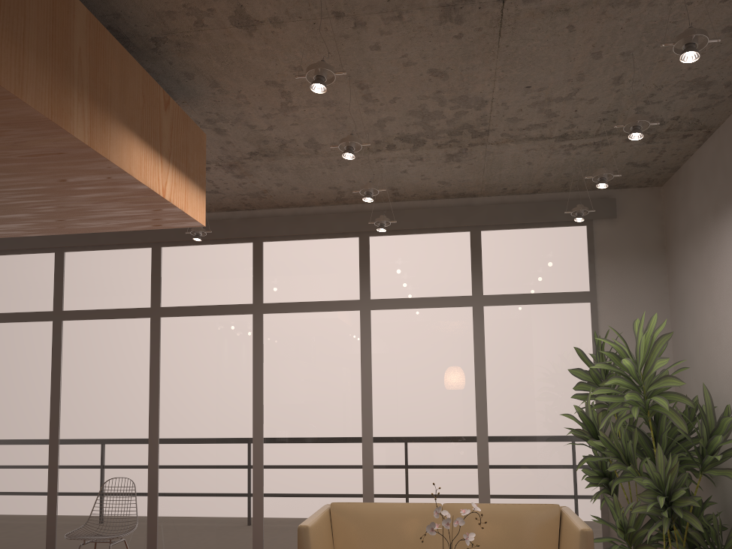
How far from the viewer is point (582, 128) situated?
4660mm

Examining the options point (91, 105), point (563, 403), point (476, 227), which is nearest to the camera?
point (91, 105)

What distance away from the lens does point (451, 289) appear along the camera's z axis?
6.02m

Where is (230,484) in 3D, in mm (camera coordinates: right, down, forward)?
(-1253, 1937, 5956)

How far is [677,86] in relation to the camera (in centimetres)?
409

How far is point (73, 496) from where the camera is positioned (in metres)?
6.13

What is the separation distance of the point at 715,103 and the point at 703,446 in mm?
2148

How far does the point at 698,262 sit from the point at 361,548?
329 centimetres

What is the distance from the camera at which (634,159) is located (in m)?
5.28

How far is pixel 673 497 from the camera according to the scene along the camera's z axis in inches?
154

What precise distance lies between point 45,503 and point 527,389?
4663mm

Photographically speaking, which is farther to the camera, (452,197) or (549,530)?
(452,197)

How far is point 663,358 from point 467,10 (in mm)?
2283

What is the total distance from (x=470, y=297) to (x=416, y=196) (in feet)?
3.39

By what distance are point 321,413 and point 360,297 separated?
44.1 inches

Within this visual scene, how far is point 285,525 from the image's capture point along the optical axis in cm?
582

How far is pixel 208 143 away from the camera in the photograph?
189 inches

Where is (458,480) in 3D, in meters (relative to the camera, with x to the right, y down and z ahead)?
(0.81, 1.81, 5.70)

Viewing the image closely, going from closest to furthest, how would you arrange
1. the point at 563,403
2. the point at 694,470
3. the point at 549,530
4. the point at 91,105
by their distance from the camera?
the point at 91,105, the point at 549,530, the point at 694,470, the point at 563,403

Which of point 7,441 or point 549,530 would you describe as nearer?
point 549,530

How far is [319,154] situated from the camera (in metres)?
5.04

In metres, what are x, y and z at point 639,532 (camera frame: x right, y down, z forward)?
(1.92, 1.81, 4.52)

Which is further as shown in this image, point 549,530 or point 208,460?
point 208,460
